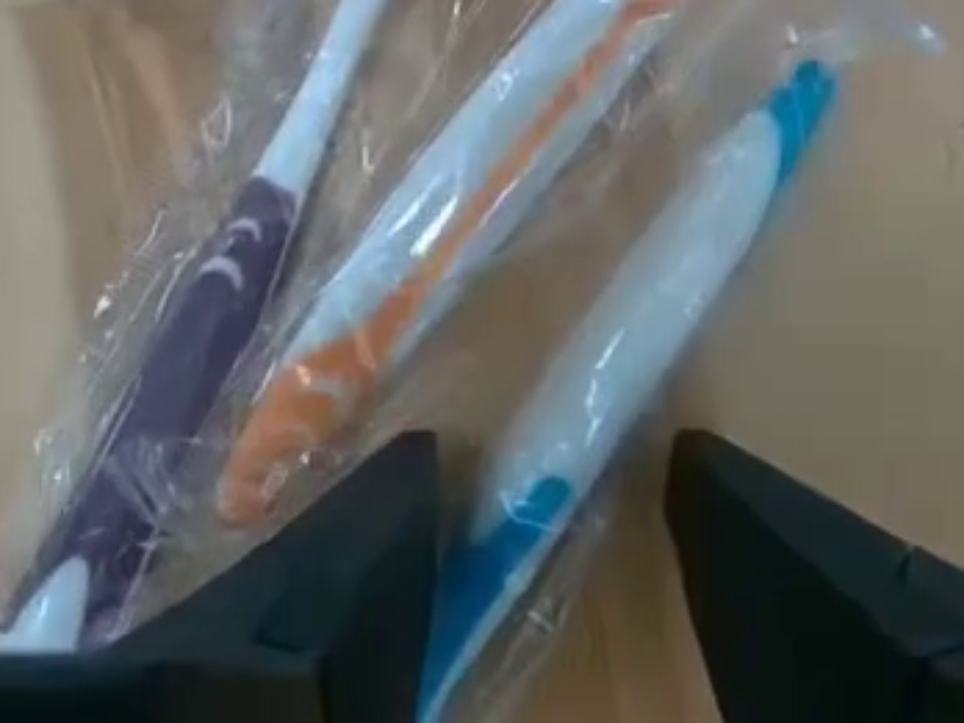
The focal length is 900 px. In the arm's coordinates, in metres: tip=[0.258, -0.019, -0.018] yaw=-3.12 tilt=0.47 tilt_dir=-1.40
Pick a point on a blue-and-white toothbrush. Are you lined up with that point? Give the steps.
Blue-and-white toothbrush: pixel (638, 389)
Where the gripper would land: (573, 456)
Gap right in the picture ≈ 0.008 m
Gap up in the picture ≈ 0.008 m
Picture right, in the arm's axes = (cos(yaw), sin(yaw)) = (cos(-3.12), sin(-3.12)) = (-1.000, -0.022)
Picture up, in the arm's axes = (-sin(yaw), cos(yaw)) = (0.022, -1.000)
Move = gap right · picture right + gap up · picture up = 0.008 · (-1.000, -0.022) + 0.008 · (0.022, -1.000) = (-0.008, -0.008) m
New position = tip + move = (0.258, -0.019) + (-0.008, -0.008) = (0.250, -0.027) m
Length of the move = √((-0.008)² + (-0.008)²) = 0.011 m
Lined up (within 0.02 m)? 0.011 < 0.02, so yes
